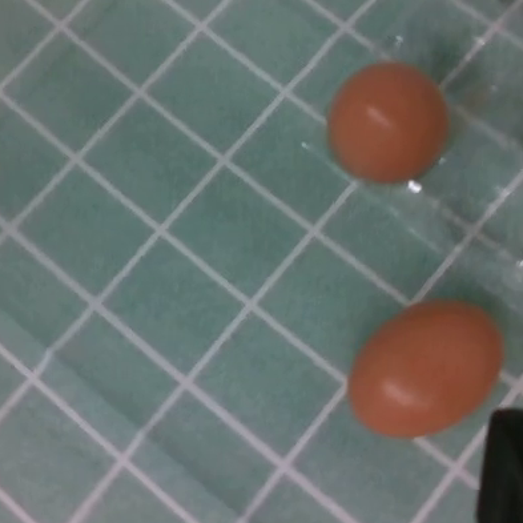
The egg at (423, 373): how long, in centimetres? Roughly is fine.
It measures roughly 6 centimetres.
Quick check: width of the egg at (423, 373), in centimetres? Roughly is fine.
Just about 4 centimetres.
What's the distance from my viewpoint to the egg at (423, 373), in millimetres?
The depth is 270 millimetres.
